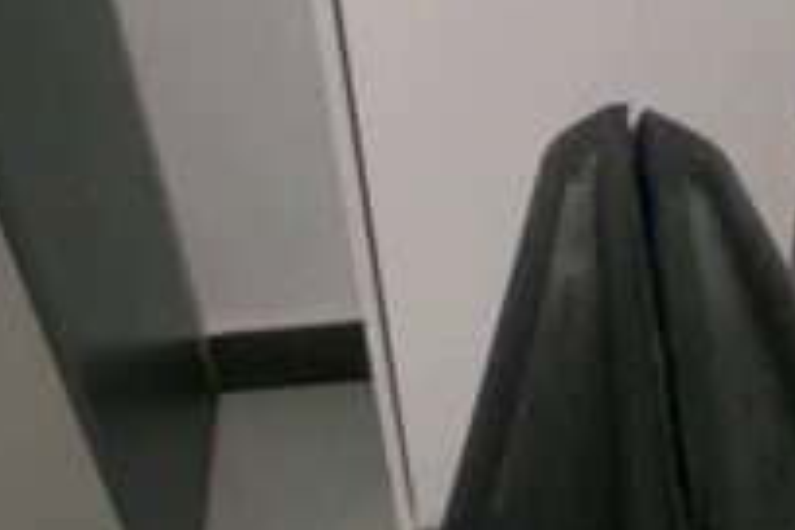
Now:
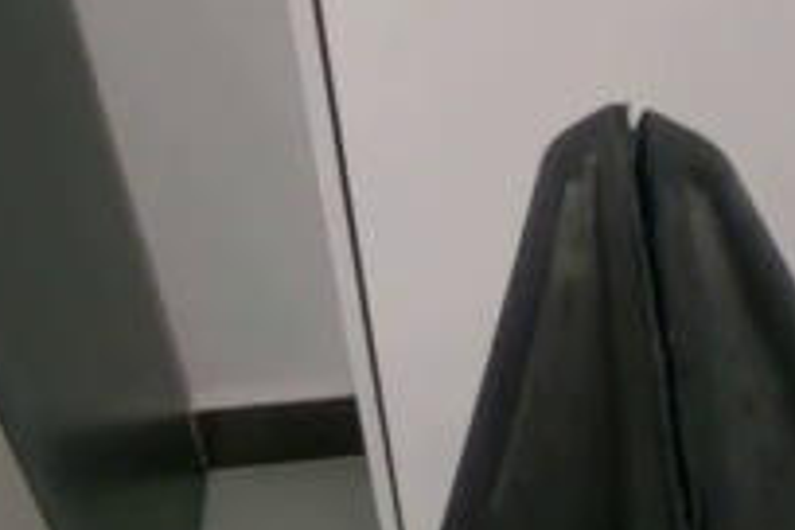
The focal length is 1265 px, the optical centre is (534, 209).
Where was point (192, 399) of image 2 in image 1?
[204, 323]
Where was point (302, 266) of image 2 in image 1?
[308, 194]
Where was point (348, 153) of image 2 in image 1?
[351, 46]
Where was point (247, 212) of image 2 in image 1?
[257, 140]
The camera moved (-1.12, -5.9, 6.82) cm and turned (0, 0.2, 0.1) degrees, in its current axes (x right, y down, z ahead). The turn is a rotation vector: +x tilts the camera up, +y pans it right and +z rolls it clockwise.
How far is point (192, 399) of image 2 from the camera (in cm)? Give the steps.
Match in image 1: (204, 323)
Lens distortion: small
Corrected for the turn = (204, 323) rotated by (0, -0.2, -0.1) degrees = (199, 324)
Disparity in y = 324 - 399 = -75 px
Pixels from centre = 324 - 209 = 115 px
Depth = (focal length × move down - pixels from centre × move ahead) / disparity = (1265 × (-5.9) - 115 × 6.82) / (-75) = (-7463.5 - 784.3) / (-75) = -8247.8 / (-75) = 110.0 cm
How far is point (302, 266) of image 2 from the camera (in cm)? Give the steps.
Match in image 1: (308, 194)
Lens distortion: small
Corrected for the turn = (308, 194) rotated by (0, -0.2, -0.1) degrees = (303, 194)
Disparity in y = 194 - 266 = -72 px
Pixels from centre = 194 - 209 = -15 px
Depth = (focal length × move down - pixels from centre × move ahead) / disparity = (1265 × (-5.9) - (-15) × 6.82) / (-72) = (-7463.5 - (-102.3)) / (-72) = -7361.2 / (-72) = 102.2 cm
